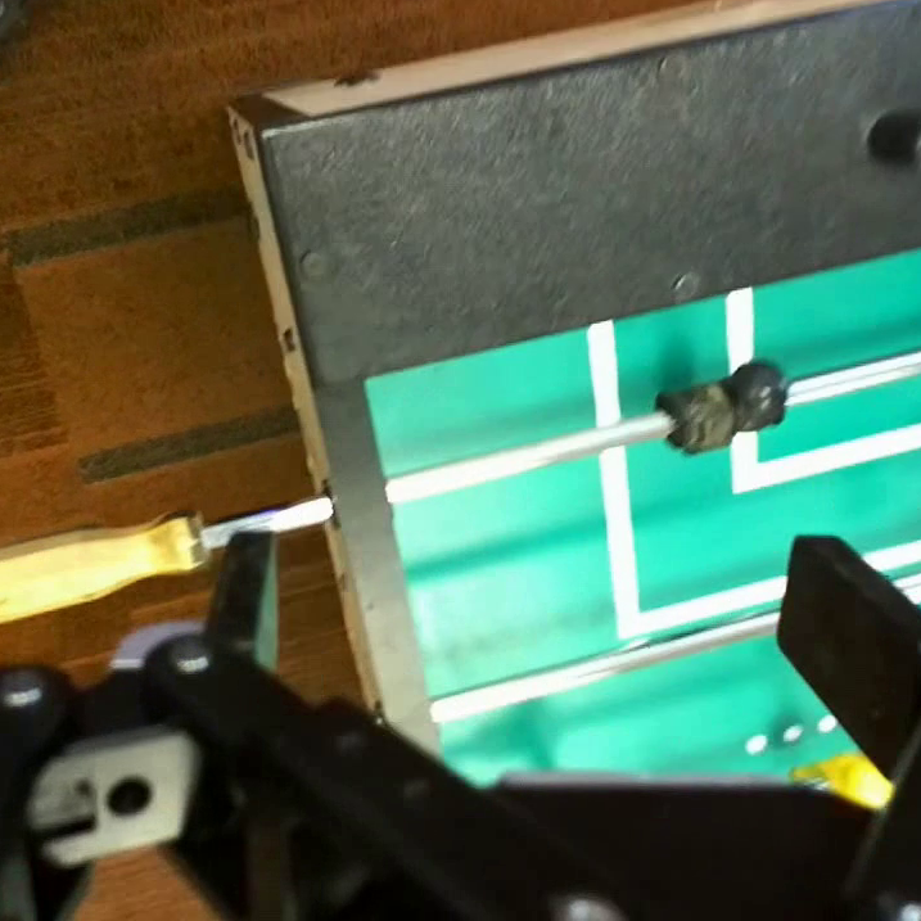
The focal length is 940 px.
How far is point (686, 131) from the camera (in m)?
0.420
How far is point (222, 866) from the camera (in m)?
0.107
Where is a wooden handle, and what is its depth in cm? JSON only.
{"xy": [41, 576], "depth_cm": 46.7}
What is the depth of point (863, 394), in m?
0.630
